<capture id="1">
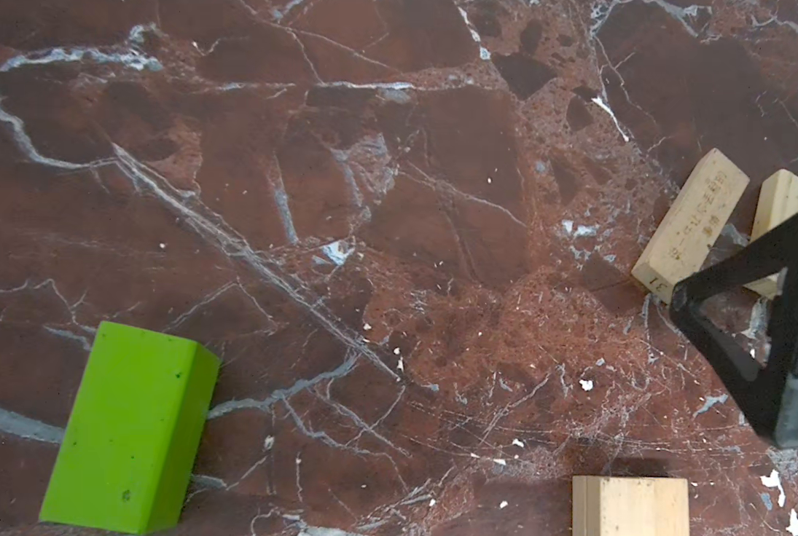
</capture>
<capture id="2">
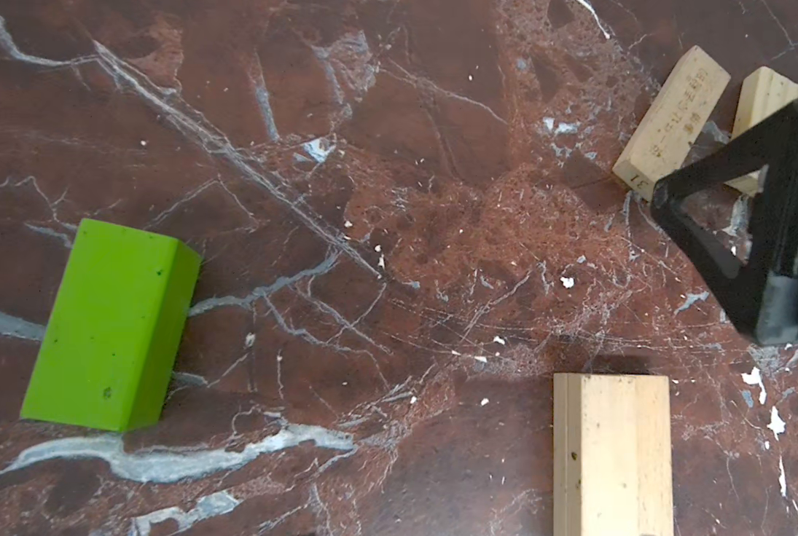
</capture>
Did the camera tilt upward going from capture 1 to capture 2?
No.

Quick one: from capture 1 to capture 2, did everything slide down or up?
Up.

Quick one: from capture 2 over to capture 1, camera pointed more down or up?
Up.

